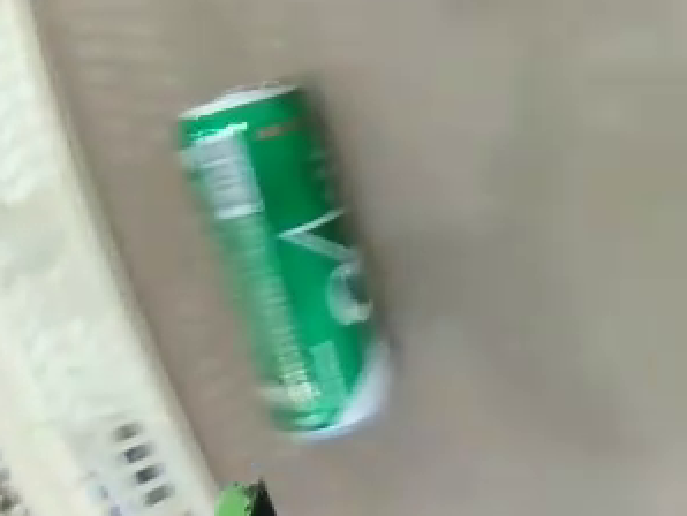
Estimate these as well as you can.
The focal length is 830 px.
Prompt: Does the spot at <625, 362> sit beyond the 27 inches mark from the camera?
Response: No.

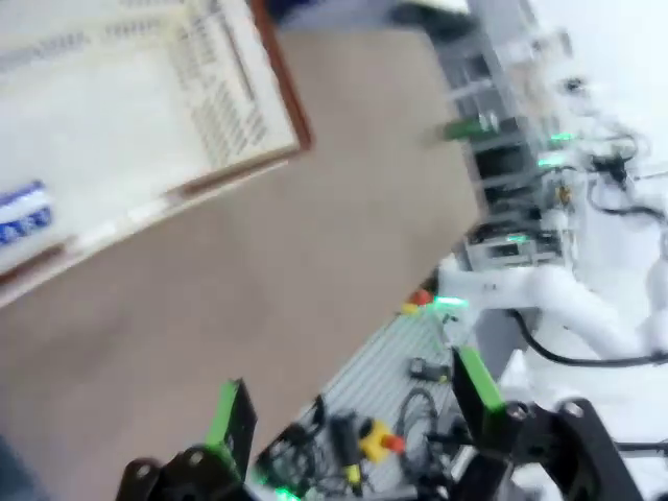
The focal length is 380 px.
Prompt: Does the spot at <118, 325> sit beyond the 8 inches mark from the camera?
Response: Yes.

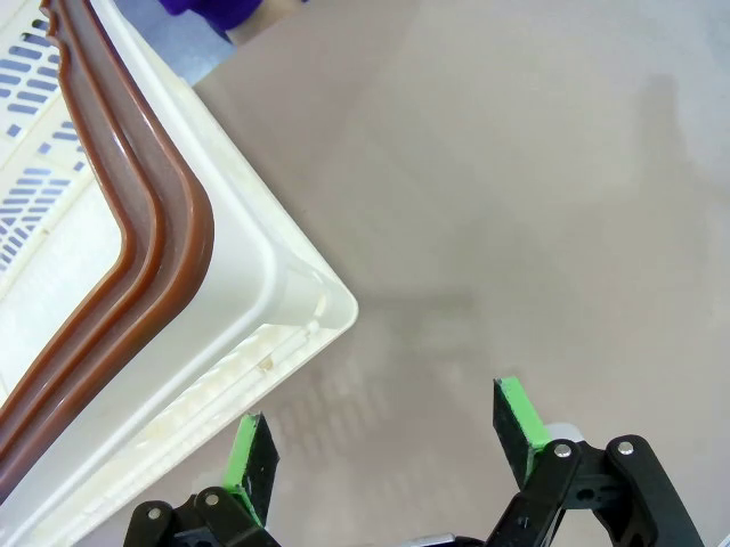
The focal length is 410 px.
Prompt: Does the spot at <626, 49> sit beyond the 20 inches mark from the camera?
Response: No.

